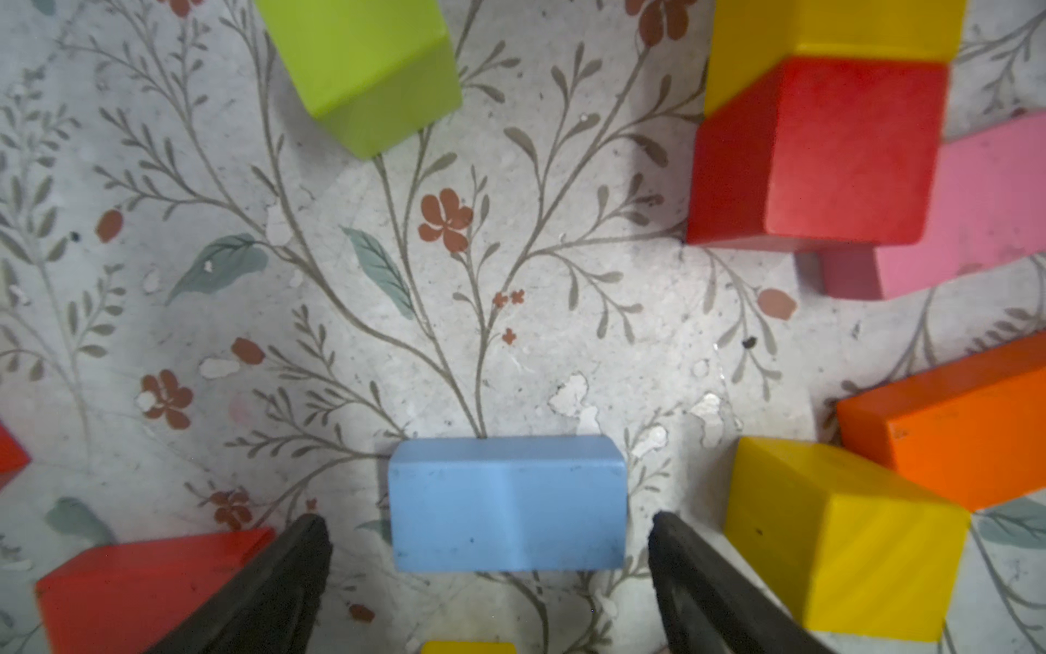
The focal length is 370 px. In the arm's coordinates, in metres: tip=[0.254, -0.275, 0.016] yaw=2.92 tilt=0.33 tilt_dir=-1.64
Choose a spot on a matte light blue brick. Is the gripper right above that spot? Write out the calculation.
Matte light blue brick: at (509, 504)
Where the gripper would land: (498, 527)
Error right in the image ≈ 0.003 m
Error up in the image ≈ 0.006 m
Image right, in the arm's axes = (cos(yaw), sin(yaw)) = (cos(2.92), sin(2.92)) = (-0.976, 0.220)
Image up, in the arm's axes = (-sin(yaw), cos(yaw)) = (-0.220, -0.976)
Move = error right × image right + error up × image up = 0.003 × (-0.976, 0.220) + 0.006 × (-0.220, -0.976) = (-0.004, -0.005) m
Goal = tip + move = (0.254, -0.275) + (-0.004, -0.005) = (0.250, -0.280) m
Distance to move = √((-0.004)² + (-0.005)²) = 0.006 m
Lined up (within 0.02 m)? 0.006 < 0.02, so yes
